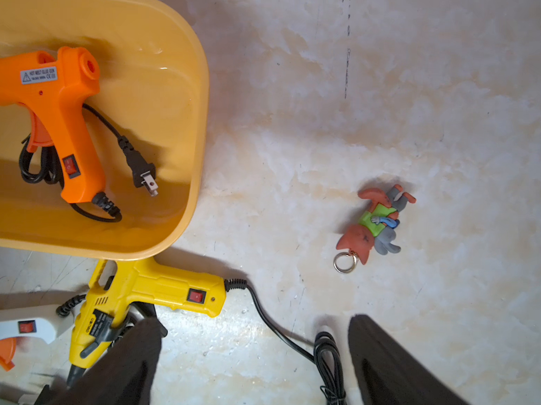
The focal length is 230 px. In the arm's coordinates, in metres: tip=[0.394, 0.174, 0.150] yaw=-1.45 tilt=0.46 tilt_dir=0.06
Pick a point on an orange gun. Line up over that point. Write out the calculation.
Orange gun: pixel (36, 81)
Spot straight below the gripper: (248, 255)
Gap right in the picture ≈ -0.160 m
Gap up in the picture ≈ 0.133 m
Picture right, in the arm's axes = (cos(yaw), sin(yaw)) = (cos(-1.45), sin(-1.45)) = (0.121, -0.993)
Picture up, in the arm's axes = (-sin(yaw), cos(yaw)) = (0.993, 0.121)
Move = gap right · picture right + gap up · picture up = -0.160 · (0.121, -0.993) + 0.133 · (0.993, 0.121) = (0.113, 0.175) m
Target = tip + move = (0.394, 0.174) + (0.113, 0.175) = (0.507, 0.349) m
Distance to move = √(0.113² + 0.175²) = 0.208 m
Lined up to begin with (within 0.02 m)? 0.208 ≥ 0.02, so no
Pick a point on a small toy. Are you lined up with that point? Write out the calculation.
Small toy: pixel (373, 232)
Spot straight below the gripper: (248, 255)
Gap right in the picture ≈ 0.115 m
Gap up in the picture ≈ 0.025 m
Picture right, in the arm's axes = (cos(yaw), sin(yaw)) = (cos(-1.45), sin(-1.45)) = (0.121, -0.993)
Picture up, in the arm's axes = (-sin(yaw), cos(yaw)) = (0.993, 0.121)
Move = gap right · picture right + gap up · picture up = 0.115 · (0.121, -0.993) + 0.025 · (0.993, 0.121) = (0.039, -0.111) m
Target = tip + move = (0.394, 0.174) + (0.039, -0.111) = (0.433, 0.063) m
Distance to move = √(0.039² + (-0.111)²) = 0.118 m
Lined up (within 0.02 m)? 0.118 ≥ 0.02, so no
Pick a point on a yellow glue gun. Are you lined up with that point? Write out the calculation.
Yellow glue gun: pixel (146, 281)
Spot straight below the gripper: (248, 255)
Gap right in the picture ≈ -0.089 m
Gap up in the picture ≈ -0.015 m
Picture right, in the arm's axes = (cos(yaw), sin(yaw)) = (cos(-1.45), sin(-1.45)) = (0.121, -0.993)
Picture up, in the arm's axes = (-sin(yaw), cos(yaw)) = (0.993, 0.121)
Move = gap right · picture right + gap up · picture up = -0.089 · (0.121, -0.993) + (-0.015) · (0.993, 0.121) = (-0.026, 0.087) m
Target = tip + move = (0.394, 0.174) + (-0.026, 0.087) = (0.368, 0.261) m
Distance to move = √((-0.026)² + 0.087²) = 0.091 m
Lined up (within 0.02 m)? 0.091 ≥ 0.02, so no
